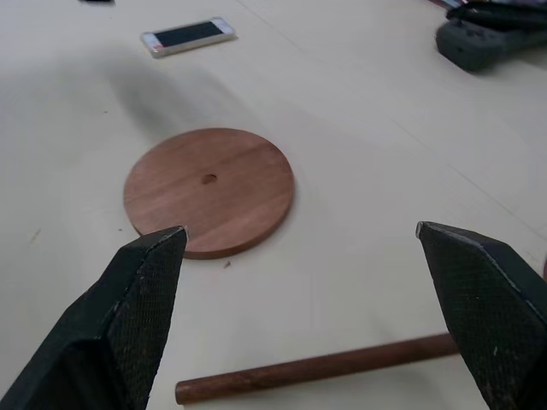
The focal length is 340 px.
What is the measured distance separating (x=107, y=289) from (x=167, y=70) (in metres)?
0.395

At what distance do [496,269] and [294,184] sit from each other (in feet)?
0.725

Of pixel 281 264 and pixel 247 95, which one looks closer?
pixel 281 264

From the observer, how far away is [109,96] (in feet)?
1.207

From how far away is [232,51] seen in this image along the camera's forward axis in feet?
1.435

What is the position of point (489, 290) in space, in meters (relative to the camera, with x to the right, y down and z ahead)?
(0.046, 0.018, 0.070)

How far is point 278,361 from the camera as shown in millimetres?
192

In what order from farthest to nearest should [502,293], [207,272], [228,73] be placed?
1. [228,73]
2. [207,272]
3. [502,293]

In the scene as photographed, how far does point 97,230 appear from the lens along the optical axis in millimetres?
256

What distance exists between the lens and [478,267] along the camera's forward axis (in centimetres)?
7.3

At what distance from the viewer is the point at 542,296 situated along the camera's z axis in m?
0.061

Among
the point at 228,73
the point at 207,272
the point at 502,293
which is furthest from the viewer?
the point at 228,73

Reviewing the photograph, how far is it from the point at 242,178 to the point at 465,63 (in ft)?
1.063

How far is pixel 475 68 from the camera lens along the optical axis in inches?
15.71

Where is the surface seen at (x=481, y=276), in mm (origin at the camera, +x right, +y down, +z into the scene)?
(46, 15, 72)

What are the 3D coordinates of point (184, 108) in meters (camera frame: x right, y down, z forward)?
(-0.089, -0.101, 0.353)

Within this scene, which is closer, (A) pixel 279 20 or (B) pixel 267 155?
(B) pixel 267 155

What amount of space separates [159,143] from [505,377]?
28.7cm

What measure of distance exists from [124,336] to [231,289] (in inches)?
6.71

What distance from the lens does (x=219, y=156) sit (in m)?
0.289

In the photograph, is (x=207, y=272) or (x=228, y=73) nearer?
(x=207, y=272)

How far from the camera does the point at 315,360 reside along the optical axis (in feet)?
0.607

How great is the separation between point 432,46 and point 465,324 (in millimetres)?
469
